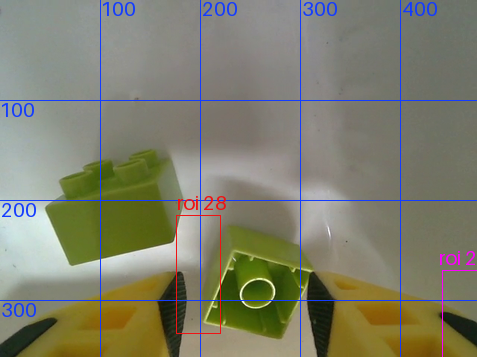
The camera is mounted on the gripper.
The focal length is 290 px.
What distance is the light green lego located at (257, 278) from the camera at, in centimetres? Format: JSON {"result_cm": 10.1}
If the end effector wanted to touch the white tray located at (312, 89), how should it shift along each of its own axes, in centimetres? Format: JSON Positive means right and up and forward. {"right_cm": 2.4, "up_cm": 5.5, "forward_cm": 4.0}
